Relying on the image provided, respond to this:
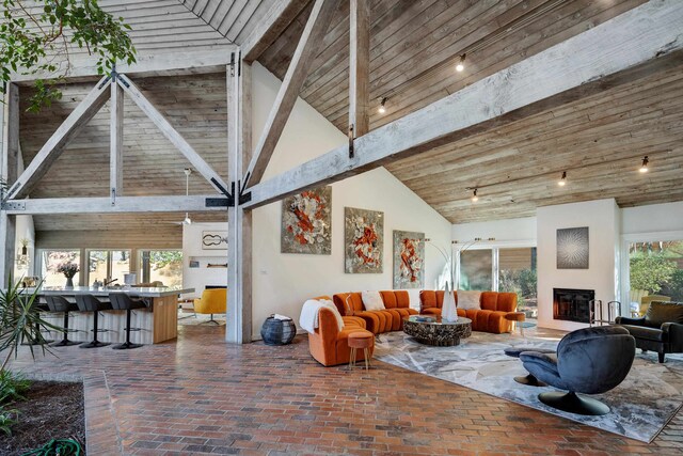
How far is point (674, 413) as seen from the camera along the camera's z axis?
3668 millimetres

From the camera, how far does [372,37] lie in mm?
5828

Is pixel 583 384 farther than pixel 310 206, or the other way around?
pixel 310 206

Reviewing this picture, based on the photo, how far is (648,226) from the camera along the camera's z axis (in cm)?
742

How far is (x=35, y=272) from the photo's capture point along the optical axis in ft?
35.2

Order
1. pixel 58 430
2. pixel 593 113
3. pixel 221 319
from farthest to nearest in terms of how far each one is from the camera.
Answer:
pixel 221 319
pixel 593 113
pixel 58 430

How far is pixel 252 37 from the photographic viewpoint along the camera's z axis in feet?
20.9

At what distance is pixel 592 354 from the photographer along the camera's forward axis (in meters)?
3.61

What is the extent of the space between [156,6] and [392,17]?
3.69 metres

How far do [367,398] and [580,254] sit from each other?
630cm

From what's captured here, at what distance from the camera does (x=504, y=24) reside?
4891 mm

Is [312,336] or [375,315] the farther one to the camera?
[375,315]

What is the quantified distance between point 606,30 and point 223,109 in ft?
22.1

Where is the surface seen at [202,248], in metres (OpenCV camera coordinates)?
(-4.13, 0.60, 11.18)

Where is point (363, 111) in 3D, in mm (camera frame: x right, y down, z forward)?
(213, -1132, 3668)

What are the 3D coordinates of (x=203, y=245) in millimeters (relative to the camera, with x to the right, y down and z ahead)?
(-4105, 507, 11195)

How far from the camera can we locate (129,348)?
242 inches

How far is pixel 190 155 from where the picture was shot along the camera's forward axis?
670 cm

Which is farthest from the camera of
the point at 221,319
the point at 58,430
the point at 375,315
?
the point at 221,319

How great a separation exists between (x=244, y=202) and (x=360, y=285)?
3.47 metres

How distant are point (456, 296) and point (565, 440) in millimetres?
5560

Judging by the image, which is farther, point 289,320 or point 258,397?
point 289,320

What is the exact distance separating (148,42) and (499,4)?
5668 millimetres
